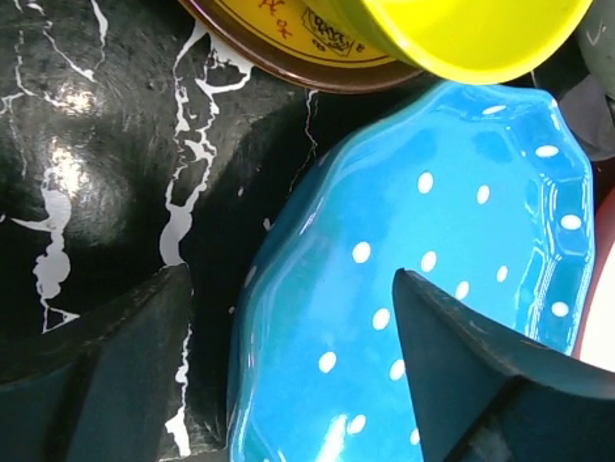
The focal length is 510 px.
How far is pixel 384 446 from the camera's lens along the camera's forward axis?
8.44 inches

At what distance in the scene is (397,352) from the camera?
20.5 cm

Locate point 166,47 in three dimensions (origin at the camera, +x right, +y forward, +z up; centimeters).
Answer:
(-3.7, 13.3, 4.9)

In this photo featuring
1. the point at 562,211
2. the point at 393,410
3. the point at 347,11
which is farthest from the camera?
the point at 562,211

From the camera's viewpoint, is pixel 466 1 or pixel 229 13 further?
pixel 466 1

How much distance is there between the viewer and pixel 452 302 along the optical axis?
0.118 meters

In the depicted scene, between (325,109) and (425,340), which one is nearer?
(425,340)

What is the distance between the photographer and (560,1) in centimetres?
14.1

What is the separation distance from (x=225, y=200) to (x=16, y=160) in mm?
57

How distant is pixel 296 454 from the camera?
0.603 feet

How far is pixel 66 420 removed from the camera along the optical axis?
7.3 centimetres

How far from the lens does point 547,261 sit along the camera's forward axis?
249mm

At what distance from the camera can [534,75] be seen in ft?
0.664

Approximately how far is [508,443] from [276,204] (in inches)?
4.17

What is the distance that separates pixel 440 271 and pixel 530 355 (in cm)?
12.0

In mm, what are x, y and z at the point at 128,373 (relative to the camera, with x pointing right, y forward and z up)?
(-36, 101, -28)

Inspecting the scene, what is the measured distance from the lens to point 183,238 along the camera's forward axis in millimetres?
149

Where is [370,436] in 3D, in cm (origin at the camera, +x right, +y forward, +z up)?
(2.6, 20.8, -8.3)

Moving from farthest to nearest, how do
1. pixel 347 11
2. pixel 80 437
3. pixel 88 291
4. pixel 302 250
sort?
pixel 302 250 → pixel 88 291 → pixel 347 11 → pixel 80 437

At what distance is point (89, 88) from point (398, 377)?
6.17 inches

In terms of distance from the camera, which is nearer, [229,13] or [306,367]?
[229,13]

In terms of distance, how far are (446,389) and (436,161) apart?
0.346 ft

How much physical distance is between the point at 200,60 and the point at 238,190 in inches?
1.55
